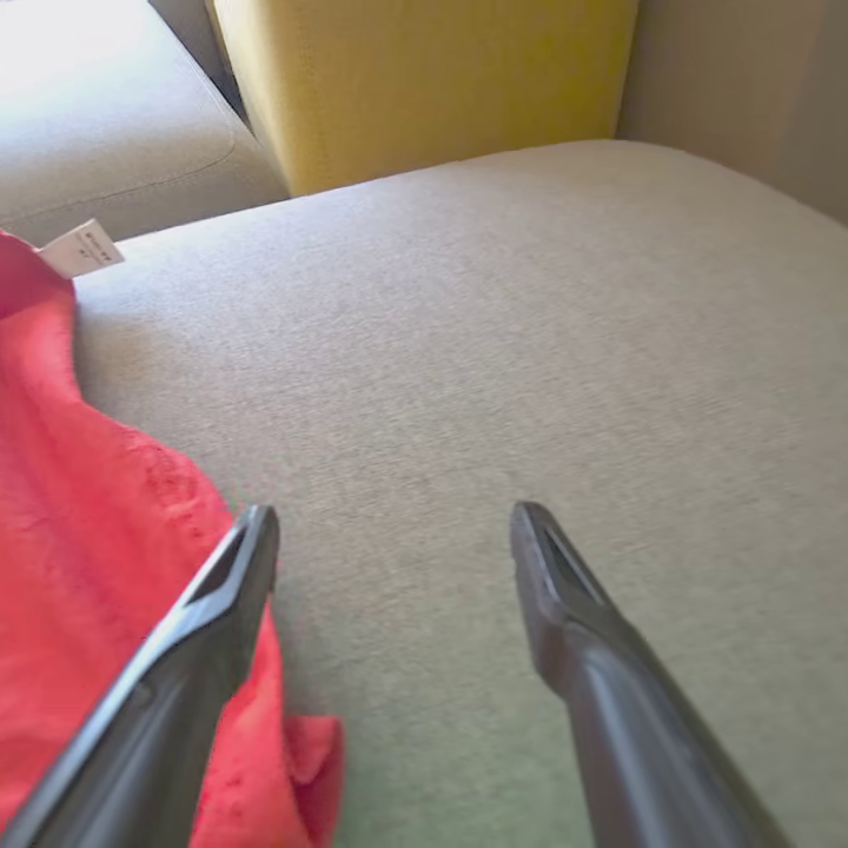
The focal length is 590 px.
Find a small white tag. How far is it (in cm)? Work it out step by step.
Position in the image: (79, 249)
Opposite edges: (53, 269), (109, 238)
Size in the image = sqrt((109 - 53)**2 + (269 - 238)**2) = 64 px
True size ~ 3.0 cm
Distance = focal length * true size / size in the image = 590 * 3.0 / 64 = 27.7 cm
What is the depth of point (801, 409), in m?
0.217
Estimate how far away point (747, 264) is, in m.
0.285
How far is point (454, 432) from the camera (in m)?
0.212
